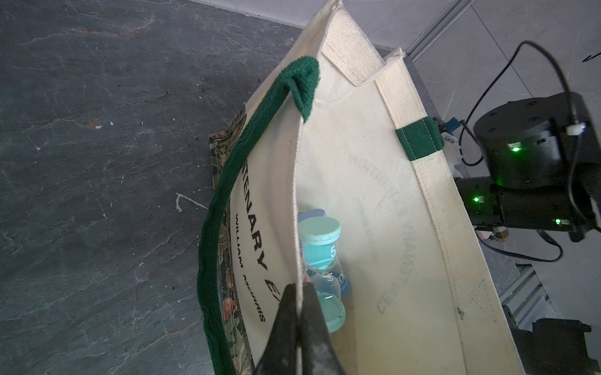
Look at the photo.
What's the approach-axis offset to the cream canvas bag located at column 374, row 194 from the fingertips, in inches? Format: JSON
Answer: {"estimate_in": 6.2}
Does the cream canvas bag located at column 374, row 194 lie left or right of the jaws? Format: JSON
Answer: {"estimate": "right"}
